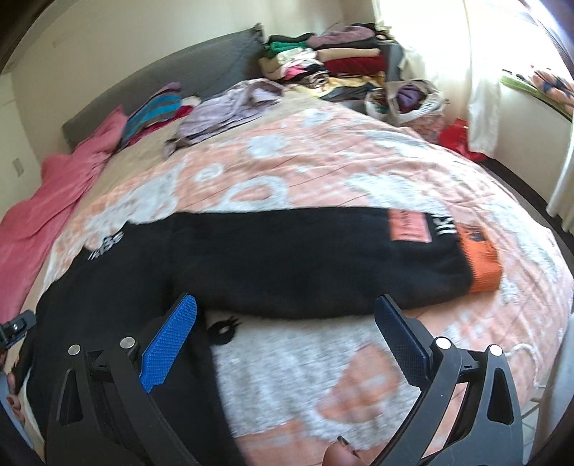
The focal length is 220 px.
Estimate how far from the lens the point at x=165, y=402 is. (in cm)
around 11.9 cm
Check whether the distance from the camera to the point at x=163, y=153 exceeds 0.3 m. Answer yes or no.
yes
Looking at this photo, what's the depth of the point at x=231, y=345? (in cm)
around 15.8 cm
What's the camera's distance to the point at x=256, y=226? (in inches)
around 9.9 in
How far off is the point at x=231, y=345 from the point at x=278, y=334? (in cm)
around 4.0 cm
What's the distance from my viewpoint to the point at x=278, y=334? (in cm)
around 15.7 cm
